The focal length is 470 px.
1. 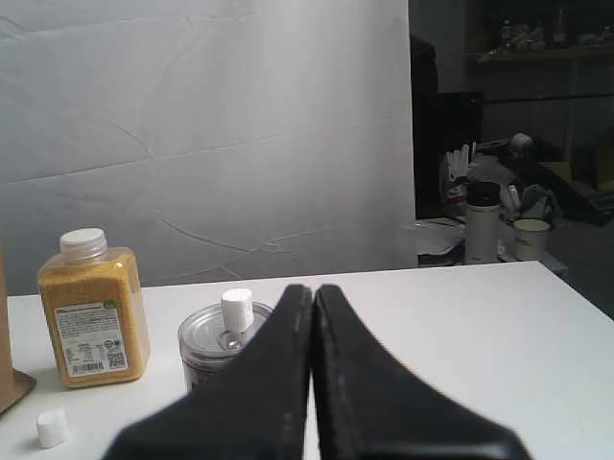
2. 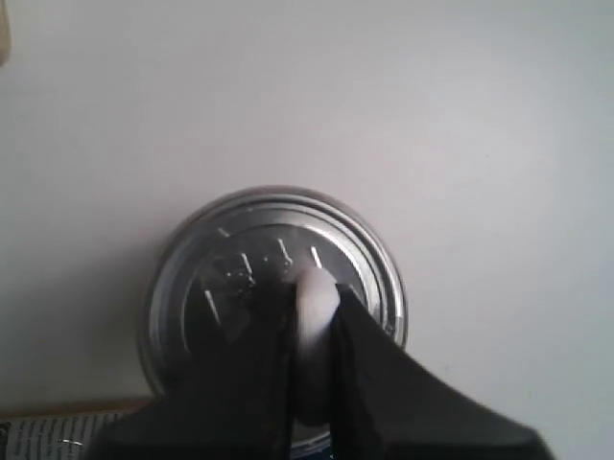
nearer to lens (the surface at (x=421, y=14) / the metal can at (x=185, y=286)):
the metal can at (x=185, y=286)
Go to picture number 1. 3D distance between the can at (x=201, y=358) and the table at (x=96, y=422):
19.2 cm
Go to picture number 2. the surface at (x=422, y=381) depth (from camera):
7.3 cm
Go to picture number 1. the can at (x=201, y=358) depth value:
32.4 cm
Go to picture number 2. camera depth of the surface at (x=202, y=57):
24.8 cm
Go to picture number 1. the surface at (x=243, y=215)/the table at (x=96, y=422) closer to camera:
the table at (x=96, y=422)
